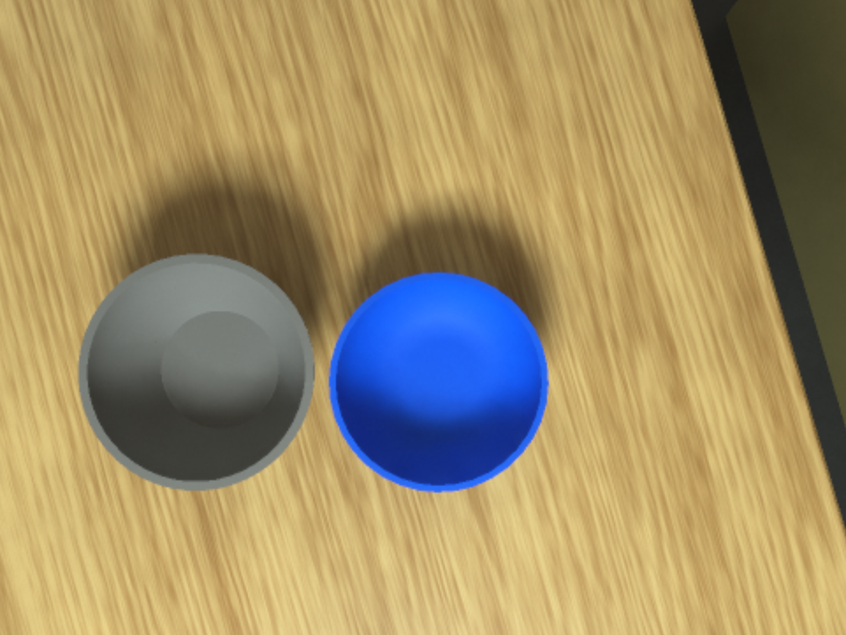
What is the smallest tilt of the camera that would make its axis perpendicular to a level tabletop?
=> 4°.
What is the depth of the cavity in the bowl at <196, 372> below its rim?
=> 0.032 metres.
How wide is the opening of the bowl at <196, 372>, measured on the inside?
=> 0.095 metres.
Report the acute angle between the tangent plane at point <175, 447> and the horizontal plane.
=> 55°.
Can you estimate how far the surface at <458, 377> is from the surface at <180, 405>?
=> 0.132 metres.
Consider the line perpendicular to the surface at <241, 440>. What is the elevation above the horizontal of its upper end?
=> 40°.
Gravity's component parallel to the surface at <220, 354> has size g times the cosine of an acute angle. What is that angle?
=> 90°.
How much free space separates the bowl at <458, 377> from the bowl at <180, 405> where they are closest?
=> 0.007 metres.
